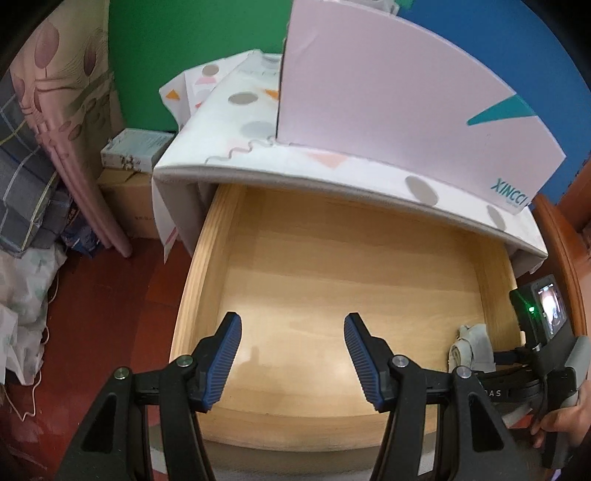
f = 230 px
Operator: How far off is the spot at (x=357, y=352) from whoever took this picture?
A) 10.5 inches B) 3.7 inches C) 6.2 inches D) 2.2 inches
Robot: B)
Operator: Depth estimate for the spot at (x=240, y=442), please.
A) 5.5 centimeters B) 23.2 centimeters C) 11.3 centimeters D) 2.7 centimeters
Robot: C)
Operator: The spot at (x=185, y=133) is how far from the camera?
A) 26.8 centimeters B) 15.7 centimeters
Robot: B)
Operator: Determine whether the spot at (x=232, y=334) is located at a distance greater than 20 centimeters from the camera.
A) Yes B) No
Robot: B)
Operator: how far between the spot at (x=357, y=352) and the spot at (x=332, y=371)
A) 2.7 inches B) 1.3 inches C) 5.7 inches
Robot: C)
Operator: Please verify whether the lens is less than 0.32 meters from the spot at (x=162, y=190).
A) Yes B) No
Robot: A)
